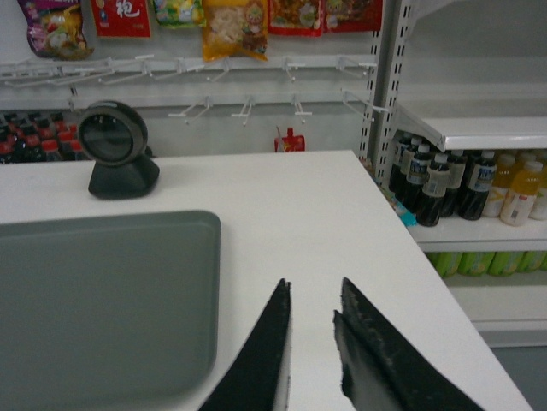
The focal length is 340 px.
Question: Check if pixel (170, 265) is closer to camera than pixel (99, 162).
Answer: Yes

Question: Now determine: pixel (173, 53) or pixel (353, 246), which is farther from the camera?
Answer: The farther one is pixel (173, 53).

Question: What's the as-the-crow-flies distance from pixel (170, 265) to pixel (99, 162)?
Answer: ~228mm

